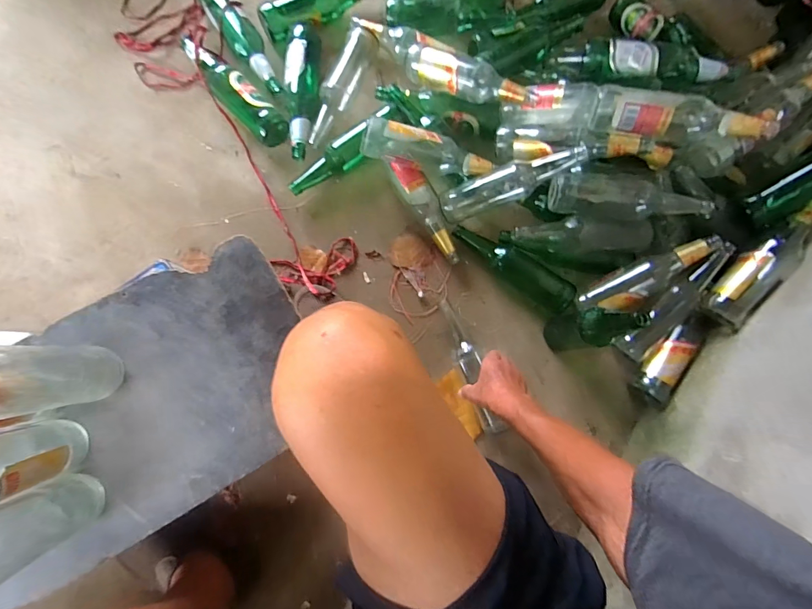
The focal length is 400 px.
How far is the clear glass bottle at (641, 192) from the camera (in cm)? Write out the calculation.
Opposite edges: (547, 194), (714, 205)
Actual size ≈ 29.8 cm
Size in pixels = √((714 − 547)² + (205 − 194)²) = 167 px
Depth = focal length × actual size / size in pixels = 400 × 29.8 / 167 = 71.4 cm
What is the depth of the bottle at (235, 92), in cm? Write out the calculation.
Opposite edges: (181, 39), (286, 140)
Actual size ≈ 28.9 cm
Size in pixels = √((286 − 181)² + (140 − 39)²) = 146 px
Depth = focal length × actual size / size in pixels = 400 × 28.9 / 146 = 79.2 cm
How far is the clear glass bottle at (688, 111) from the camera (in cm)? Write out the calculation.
Opposite edges: (598, 110), (778, 132)
Actual size ≈ 29.3 cm
Size in pixels = √((778 − 598)² + (132 − 110)²) = 181 px
Depth = focal length × actual size / size in pixels = 400 × 29.3 / 181 = 64.8 cm
